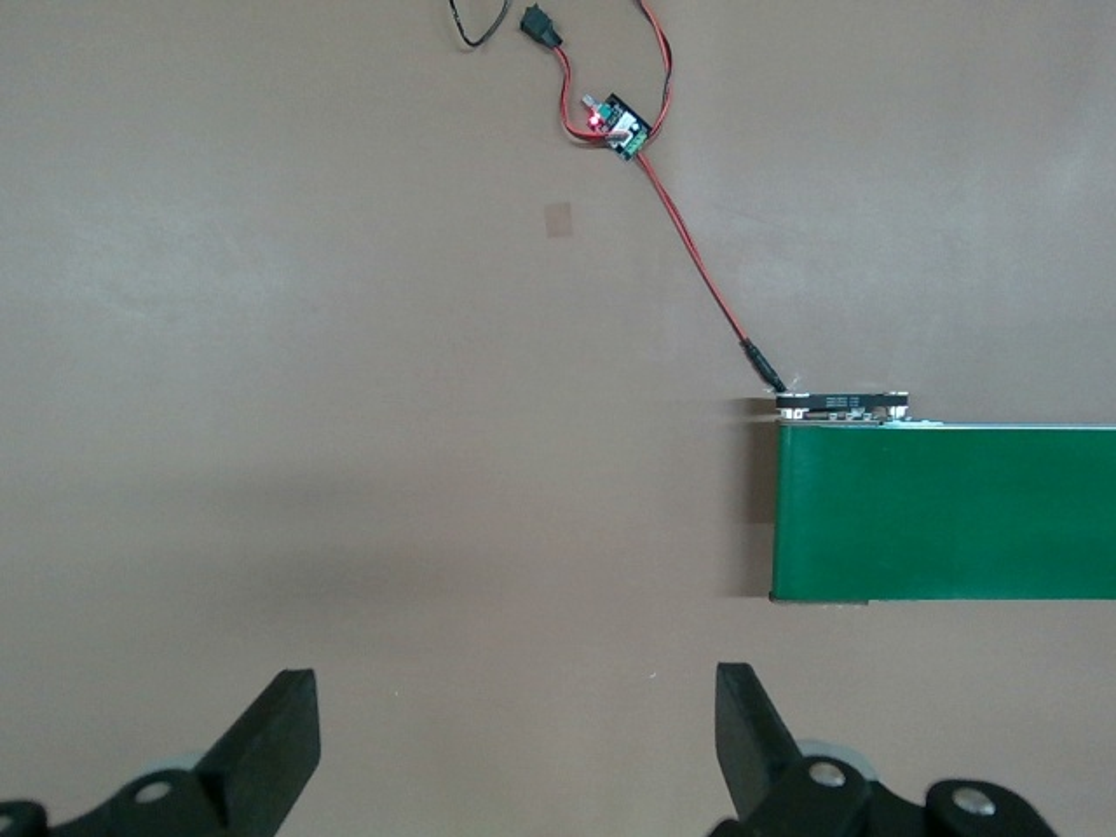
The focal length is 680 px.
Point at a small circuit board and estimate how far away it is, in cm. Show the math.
Pixel: (614, 121)
Edges: (587, 96), (641, 146)
Span in pixels = sqrt((641 - 587)^2 + (146 - 96)^2) = 74 px
Actual span ≈ 6.5 cm
Distance = focal length * actual span / span in pixels = 680 * 6.5 / 74 = 59.7 cm
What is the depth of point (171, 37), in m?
0.586
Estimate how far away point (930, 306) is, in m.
0.613
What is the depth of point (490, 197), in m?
0.603
